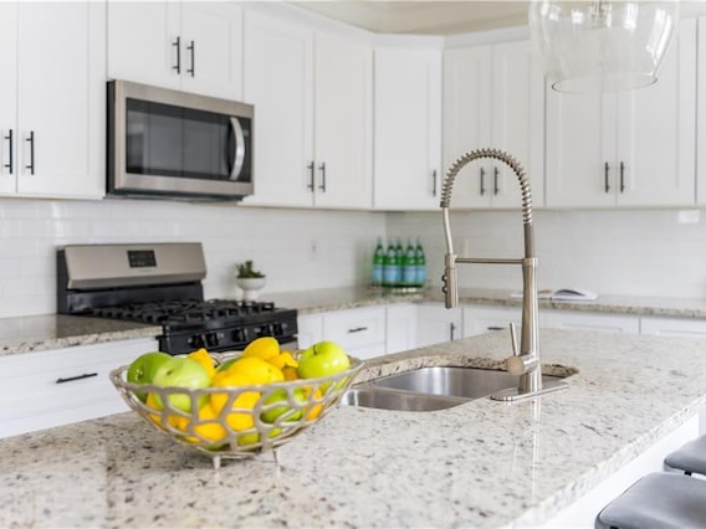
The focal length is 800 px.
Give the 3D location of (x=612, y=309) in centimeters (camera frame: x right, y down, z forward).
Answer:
(124, 22, 379)

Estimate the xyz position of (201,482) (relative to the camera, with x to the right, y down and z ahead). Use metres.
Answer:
(-0.20, 0.30, 1.08)

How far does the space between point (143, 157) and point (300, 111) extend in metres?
1.07

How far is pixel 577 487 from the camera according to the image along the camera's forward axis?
1.09 meters

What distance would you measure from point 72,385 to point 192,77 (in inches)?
57.5

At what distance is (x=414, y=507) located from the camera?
990mm

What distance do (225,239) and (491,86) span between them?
1691 mm

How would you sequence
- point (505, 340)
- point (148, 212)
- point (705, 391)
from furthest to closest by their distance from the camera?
point (148, 212)
point (505, 340)
point (705, 391)

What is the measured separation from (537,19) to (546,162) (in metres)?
2.41

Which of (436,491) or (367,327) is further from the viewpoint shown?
(367,327)

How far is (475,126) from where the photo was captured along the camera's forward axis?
4457 millimetres

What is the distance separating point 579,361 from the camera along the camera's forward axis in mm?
2075

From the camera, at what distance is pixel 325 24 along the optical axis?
13.6ft

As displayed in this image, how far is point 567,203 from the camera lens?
416cm

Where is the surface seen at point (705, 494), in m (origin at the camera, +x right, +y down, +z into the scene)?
(0.82, 0.54, 1.84)

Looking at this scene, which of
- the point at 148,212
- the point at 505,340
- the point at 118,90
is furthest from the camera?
the point at 148,212

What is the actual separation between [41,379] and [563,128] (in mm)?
2871

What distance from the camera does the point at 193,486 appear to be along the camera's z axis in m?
1.07

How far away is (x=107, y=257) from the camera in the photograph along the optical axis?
3.44 m

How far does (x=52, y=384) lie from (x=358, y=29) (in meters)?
2.62

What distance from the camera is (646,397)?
64.1 inches

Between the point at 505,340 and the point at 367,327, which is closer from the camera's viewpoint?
the point at 505,340

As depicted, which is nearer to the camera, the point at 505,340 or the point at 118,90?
the point at 505,340
